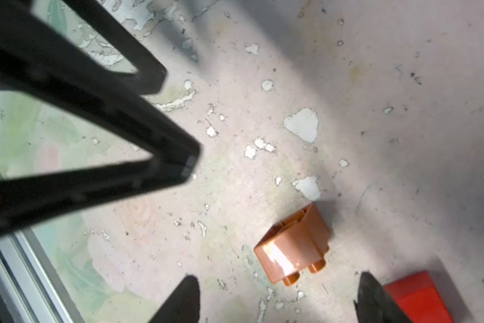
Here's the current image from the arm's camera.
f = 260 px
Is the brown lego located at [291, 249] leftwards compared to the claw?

No

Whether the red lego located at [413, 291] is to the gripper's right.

Yes

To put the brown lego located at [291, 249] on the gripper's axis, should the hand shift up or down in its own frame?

down

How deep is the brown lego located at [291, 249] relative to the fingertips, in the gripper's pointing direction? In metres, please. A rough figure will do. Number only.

0.03

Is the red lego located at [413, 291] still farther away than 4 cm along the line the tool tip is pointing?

No

